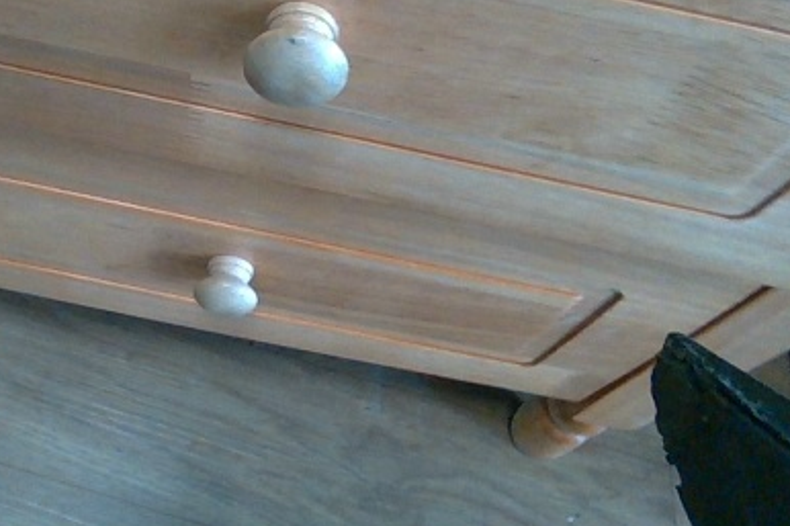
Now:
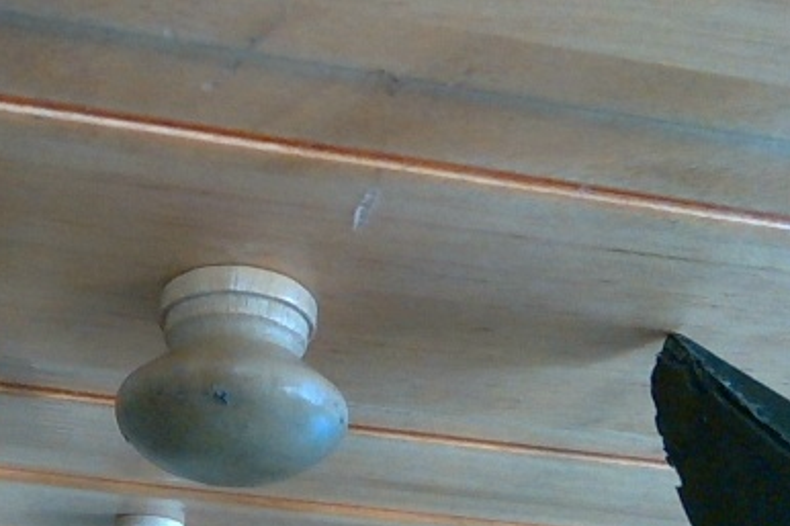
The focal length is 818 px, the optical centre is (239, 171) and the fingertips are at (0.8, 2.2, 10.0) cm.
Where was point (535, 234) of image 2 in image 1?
out of view
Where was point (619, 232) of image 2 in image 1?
out of view
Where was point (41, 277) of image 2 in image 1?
[208, 9]
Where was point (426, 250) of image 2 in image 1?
out of view
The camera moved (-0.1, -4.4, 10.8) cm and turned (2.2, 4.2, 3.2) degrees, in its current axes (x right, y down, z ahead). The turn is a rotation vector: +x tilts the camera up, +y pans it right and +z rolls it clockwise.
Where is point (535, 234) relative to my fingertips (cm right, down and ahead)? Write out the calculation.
Same point in image 1: out of view, so can't triangulate
Depth ≈ 8.1 cm
Right of the camera = (x - centre x) × depth / focal length = (535 - 239) × 8.1 / 818 = 2.9 cm
Down from the camera = (y - centre y) × depth / focal length = (234 - 171) × 8.1 / 818 = 0.6 cm
From the fingertips = (right, down, depth) - fingertips = (2.9, 0.6, 8.1) - (0.8, 2.2, 10.0) = (2.1, -1.6, -1.9) cm
Between the fingers? no
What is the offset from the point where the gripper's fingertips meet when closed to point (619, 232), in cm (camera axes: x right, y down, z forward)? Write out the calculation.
Same point in image 1: out of view, so can't triangulate
Depth ≈ 8.1 cm
Right of the camera = (x - centre x) × depth / focal length = (619 - 239) × 8.1 / 818 = 3.8 cm
Down from the camera = (y - centre y) × depth / focal length = (232 - 171) × 8.1 / 818 = 0.6 cm
From the fingertips = (right, down, depth) - fingertips = (3.8, 0.6, 8.1) - (0.8, 2.2, 10.0) = (3.0, -1.6, -1.9) cm
Between the fingers? no
